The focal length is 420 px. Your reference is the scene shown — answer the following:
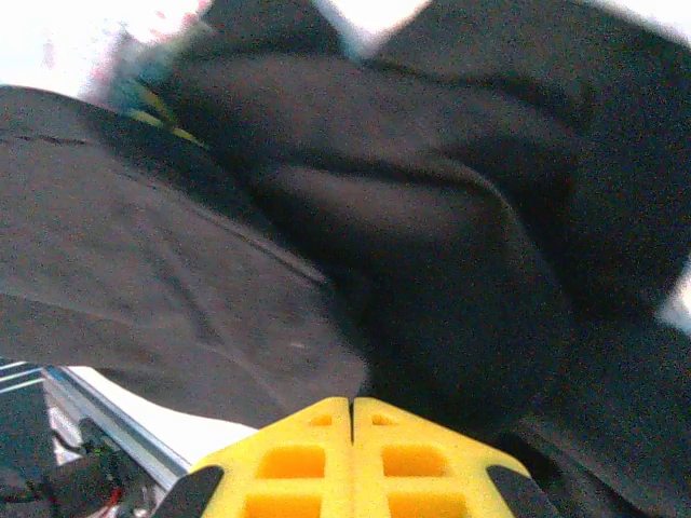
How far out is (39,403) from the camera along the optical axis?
68.7cm

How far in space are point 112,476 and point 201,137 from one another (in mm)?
438

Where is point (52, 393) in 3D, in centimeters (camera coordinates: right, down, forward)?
(-46.7, 20.6, 66.3)

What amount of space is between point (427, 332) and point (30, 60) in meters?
0.506

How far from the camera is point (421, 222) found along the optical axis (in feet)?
0.438

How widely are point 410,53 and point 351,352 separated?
99 mm

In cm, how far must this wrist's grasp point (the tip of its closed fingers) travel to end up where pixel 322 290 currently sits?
5.1

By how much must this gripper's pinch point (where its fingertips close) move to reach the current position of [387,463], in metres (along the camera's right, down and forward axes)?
(0.005, -0.001, -0.023)

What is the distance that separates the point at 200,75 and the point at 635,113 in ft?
0.494

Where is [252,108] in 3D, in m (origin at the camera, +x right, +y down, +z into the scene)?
(-0.036, -0.059, 0.161)

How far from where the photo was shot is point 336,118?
14.7cm

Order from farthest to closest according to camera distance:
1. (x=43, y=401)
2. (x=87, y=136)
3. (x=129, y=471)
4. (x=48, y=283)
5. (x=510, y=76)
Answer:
(x=43, y=401), (x=129, y=471), (x=48, y=283), (x=87, y=136), (x=510, y=76)

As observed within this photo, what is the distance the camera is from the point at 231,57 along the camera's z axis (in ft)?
0.532

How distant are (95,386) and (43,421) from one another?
30.3 centimetres

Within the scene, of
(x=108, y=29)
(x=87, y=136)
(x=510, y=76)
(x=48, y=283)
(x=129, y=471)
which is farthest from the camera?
(x=129, y=471)

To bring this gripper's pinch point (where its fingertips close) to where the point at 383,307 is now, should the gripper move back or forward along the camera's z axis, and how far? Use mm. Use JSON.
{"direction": "forward", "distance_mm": 49}

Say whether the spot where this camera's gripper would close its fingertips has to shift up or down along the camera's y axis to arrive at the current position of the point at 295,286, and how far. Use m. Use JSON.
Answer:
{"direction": "up", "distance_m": 0.027}

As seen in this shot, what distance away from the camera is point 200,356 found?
229 millimetres

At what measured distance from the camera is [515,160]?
12.4cm

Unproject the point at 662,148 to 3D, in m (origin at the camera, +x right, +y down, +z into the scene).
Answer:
(0.079, -0.029, 0.105)

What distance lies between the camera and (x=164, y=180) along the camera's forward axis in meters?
0.148

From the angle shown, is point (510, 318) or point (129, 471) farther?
point (129, 471)

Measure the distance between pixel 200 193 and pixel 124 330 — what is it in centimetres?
13.7

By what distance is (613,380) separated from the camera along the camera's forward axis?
0.112 meters

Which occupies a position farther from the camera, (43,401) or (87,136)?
(43,401)

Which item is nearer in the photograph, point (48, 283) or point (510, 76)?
point (510, 76)

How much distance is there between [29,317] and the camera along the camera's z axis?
24.6 cm
